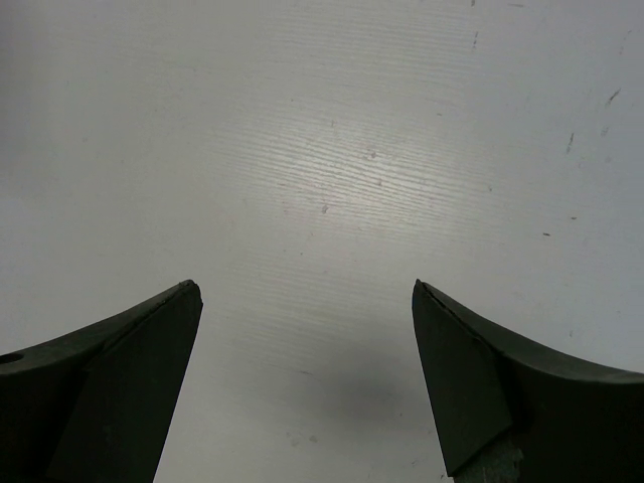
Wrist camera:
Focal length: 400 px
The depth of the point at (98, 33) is 33.9 centimetres.
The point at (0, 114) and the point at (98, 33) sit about 11.6 centimetres from each other.
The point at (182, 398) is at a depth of 32.4 centimetres.
